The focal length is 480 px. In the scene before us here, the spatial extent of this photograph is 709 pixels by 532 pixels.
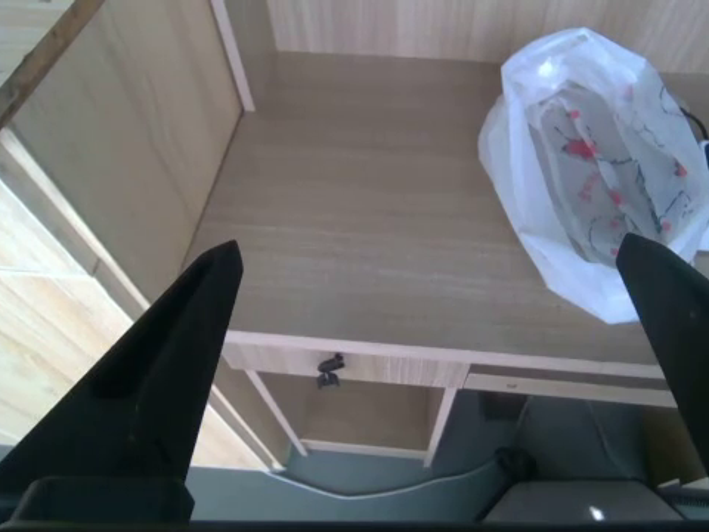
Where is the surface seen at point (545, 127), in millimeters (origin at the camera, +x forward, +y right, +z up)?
(566, 221, 161)

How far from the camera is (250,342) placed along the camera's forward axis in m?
0.478

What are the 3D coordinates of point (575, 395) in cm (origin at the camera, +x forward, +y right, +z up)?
(54.8, 25.1, -14.8)

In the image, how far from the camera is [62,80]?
325 mm

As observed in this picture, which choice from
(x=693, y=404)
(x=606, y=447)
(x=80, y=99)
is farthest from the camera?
(x=606, y=447)

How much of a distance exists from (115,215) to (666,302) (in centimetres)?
39.0

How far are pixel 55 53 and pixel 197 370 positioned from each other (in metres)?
0.307

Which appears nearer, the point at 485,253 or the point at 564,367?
the point at 564,367

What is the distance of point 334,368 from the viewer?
0.511m

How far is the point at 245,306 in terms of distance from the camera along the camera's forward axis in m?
0.483

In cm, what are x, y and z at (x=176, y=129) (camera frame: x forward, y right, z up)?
(47.8, -17.0, 13.0)

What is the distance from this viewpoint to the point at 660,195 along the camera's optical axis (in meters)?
0.474

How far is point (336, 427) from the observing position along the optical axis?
3.193 feet

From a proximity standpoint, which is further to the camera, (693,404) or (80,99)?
(80,99)

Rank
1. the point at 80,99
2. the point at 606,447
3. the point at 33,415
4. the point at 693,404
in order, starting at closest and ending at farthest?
the point at 693,404
the point at 80,99
the point at 33,415
the point at 606,447

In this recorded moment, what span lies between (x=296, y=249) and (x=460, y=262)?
0.171 meters

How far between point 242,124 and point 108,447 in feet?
1.991

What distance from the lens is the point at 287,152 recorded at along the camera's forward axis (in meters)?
0.603

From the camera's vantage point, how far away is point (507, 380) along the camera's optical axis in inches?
21.06

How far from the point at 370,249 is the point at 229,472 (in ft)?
2.479

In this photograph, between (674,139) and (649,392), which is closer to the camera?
(674,139)

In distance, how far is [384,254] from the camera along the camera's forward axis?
20.19 inches

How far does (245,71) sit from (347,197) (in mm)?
206
